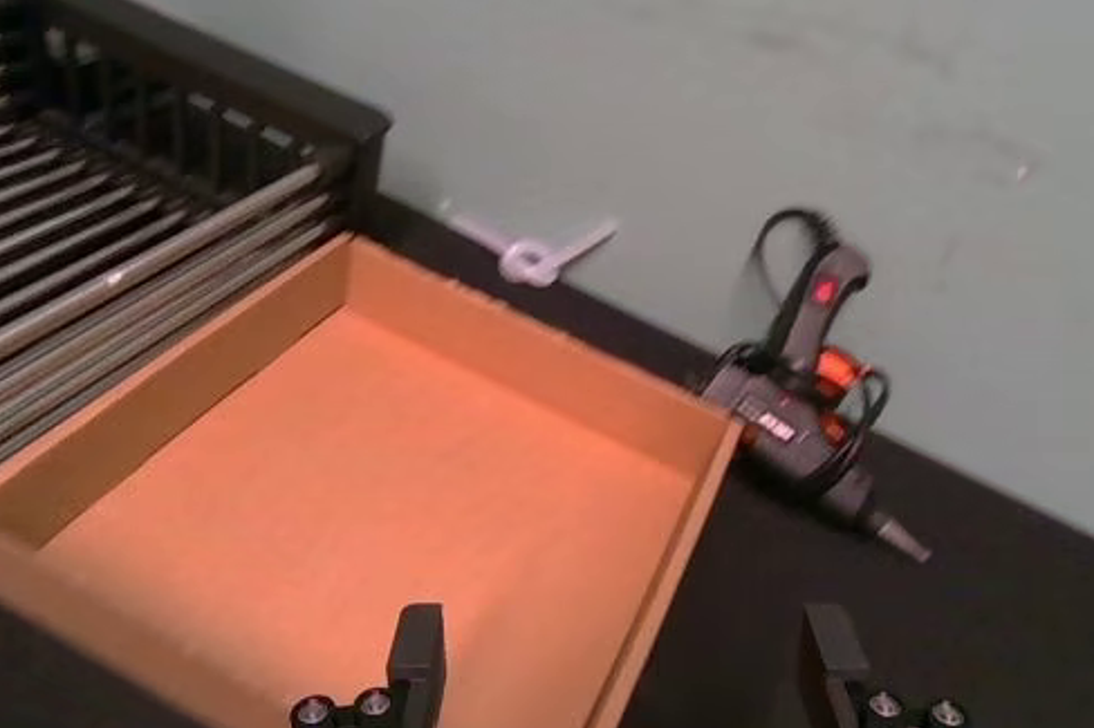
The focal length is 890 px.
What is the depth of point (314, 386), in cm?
37.8
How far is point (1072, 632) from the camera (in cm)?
38.0
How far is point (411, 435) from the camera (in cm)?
37.0
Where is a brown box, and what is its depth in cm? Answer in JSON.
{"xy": [375, 442], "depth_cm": 36.3}
